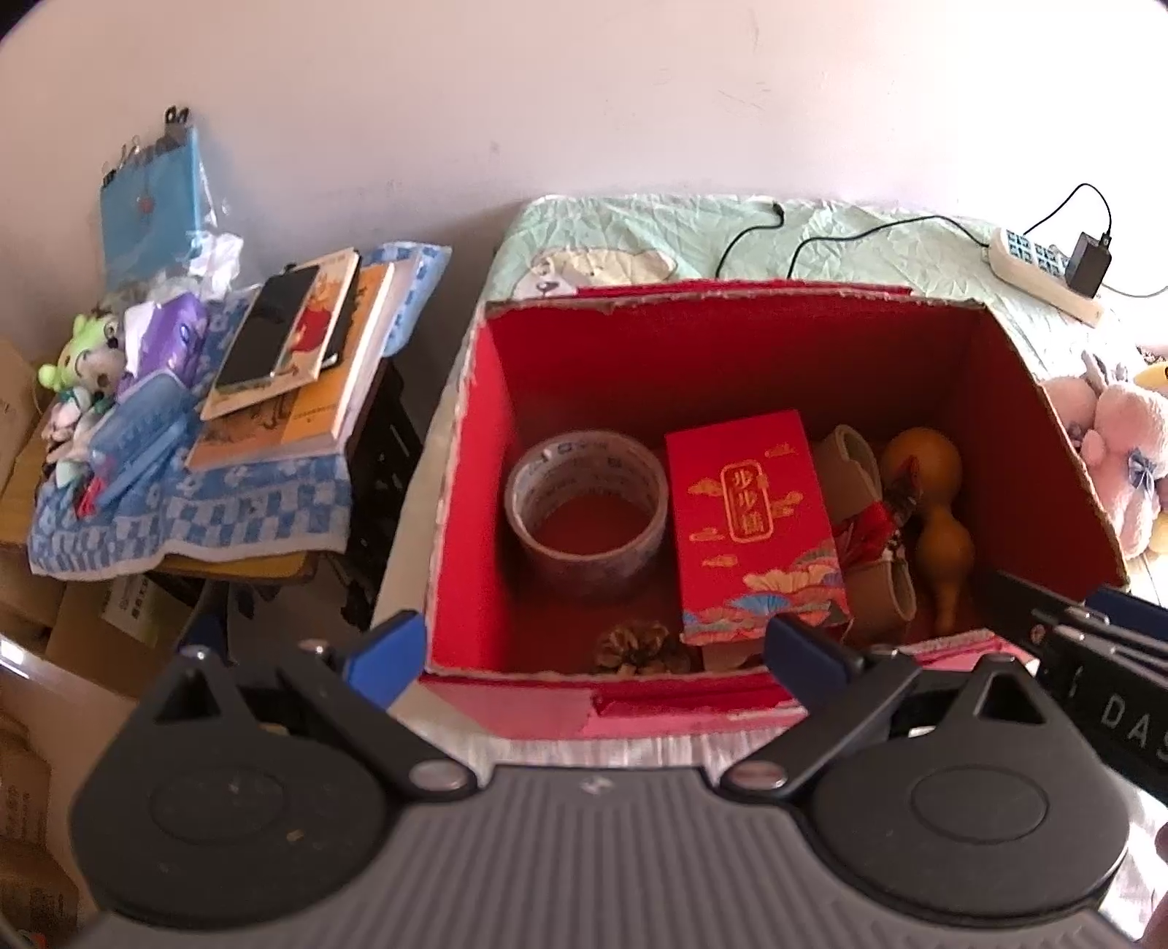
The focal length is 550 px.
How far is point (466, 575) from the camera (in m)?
0.212
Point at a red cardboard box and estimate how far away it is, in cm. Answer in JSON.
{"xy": [647, 367], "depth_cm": 30.0}
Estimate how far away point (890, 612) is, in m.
0.240
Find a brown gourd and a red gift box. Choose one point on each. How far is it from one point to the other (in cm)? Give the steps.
Brown gourd: pixel (942, 555), depth ≈ 27.0 cm
Red gift box: pixel (752, 528), depth ≈ 27.1 cm
Gap in the image plane ≈ 12.3 cm
Depth gap = 27.1 - 27.0 = 0.1 cm
Distance = √(gap in the image plane² + depth gap²) = √(12.3² + 0.1²) = 12.3 cm
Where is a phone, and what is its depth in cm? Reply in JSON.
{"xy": [261, 337], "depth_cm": 44.2}
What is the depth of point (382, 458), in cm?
65.7
